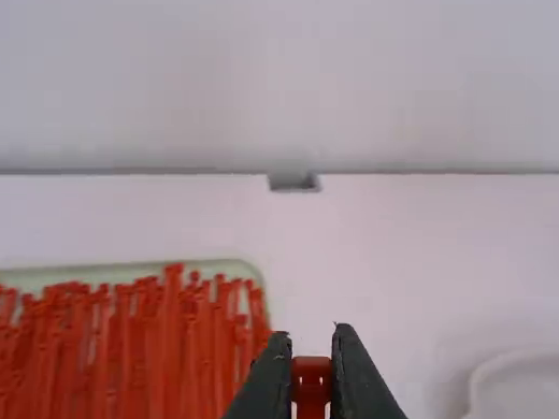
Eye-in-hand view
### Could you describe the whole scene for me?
A dark gripper holds a small red item above a pale white surface. To the left is a light-coloured tray filled with many thin red pieces, and part of a rounded white object shows at the lower right. A pale wall or panel runs across the back, with a small grey piece at its base.

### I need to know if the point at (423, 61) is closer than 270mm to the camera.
Nope.

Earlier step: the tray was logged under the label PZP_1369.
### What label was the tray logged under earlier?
The tray was logged under the label PZP_1369.

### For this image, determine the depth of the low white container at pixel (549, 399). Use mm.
402mm.

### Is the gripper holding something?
Yes, it is.

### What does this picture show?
It shows a dark gripper with a small red piece between its fingers, near a pale tray full of thin red pieces on a white surface.

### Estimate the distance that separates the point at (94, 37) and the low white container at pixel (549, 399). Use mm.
556mm.

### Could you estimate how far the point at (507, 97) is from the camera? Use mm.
521mm.

